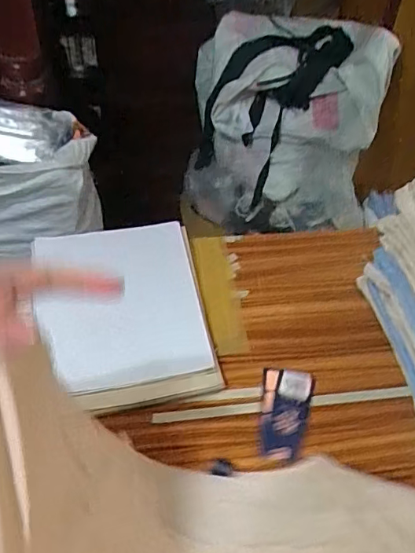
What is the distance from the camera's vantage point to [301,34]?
56.06 inches

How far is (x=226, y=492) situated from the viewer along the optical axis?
51.4 centimetres

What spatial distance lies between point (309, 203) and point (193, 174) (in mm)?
365

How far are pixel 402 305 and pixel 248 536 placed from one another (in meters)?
0.32

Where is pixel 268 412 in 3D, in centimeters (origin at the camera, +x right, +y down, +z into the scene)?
(7.0, 15.7, 58.5)

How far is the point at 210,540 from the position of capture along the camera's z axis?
1.573ft

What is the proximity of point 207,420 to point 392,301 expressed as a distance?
272mm

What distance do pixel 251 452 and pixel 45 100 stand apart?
117.3 cm

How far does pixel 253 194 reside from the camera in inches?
57.33

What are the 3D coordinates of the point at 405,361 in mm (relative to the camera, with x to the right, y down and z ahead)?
(243, 105, 622)

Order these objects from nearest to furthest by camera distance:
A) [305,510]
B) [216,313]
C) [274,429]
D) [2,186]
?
[305,510]
[274,429]
[216,313]
[2,186]

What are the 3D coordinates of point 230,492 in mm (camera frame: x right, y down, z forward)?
(24, 221, 515)

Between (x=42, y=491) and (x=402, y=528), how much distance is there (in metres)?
0.36

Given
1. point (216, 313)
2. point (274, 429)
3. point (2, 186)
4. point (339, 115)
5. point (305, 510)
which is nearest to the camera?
point (305, 510)

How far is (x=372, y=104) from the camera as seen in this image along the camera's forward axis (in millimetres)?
1338

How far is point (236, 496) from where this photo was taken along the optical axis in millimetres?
513

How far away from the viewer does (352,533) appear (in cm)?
49.4

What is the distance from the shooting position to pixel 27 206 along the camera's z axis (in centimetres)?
127.6

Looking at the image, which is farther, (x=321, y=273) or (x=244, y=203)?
(x=244, y=203)

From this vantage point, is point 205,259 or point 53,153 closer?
point 205,259

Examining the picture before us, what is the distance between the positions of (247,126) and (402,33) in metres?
0.45

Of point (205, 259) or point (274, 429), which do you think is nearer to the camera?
point (274, 429)

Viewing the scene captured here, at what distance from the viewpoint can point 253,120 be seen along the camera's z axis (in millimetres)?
1381
